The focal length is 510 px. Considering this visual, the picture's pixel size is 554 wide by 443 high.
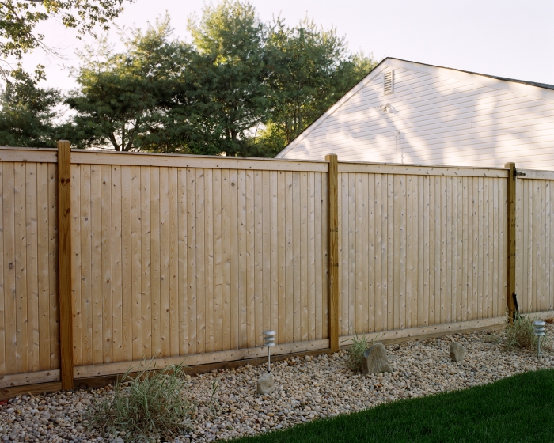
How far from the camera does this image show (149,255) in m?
4.40

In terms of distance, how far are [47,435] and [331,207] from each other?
316 centimetres

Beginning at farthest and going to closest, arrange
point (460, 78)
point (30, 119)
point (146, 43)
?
1. point (146, 43)
2. point (30, 119)
3. point (460, 78)

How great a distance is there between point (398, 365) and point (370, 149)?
8.70 metres

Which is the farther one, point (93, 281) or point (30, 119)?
point (30, 119)

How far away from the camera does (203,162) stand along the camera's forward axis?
458 centimetres

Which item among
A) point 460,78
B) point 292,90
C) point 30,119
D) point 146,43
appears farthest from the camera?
point 292,90

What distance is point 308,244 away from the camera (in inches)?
201

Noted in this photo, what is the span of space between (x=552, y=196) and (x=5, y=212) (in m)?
6.51

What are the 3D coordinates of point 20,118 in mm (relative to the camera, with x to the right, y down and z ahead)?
(-8966, -3606, 17688)

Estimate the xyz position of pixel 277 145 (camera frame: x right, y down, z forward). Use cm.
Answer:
(2, -383, 2544)

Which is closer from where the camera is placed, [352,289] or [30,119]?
[352,289]

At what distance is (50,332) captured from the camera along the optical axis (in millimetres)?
4090

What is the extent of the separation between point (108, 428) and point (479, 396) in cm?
274

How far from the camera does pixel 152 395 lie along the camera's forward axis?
11.2 feet

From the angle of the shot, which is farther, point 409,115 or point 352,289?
point 409,115

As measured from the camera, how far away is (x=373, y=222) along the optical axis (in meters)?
5.45

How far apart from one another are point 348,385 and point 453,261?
2.44 metres

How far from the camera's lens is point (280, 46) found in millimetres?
27188

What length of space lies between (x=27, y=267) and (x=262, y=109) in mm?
19831

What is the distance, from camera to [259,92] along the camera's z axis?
23.3 meters

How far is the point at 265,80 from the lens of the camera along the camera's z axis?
24.9 m

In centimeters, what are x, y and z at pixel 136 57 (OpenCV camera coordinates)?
(-592, -692, 2136)
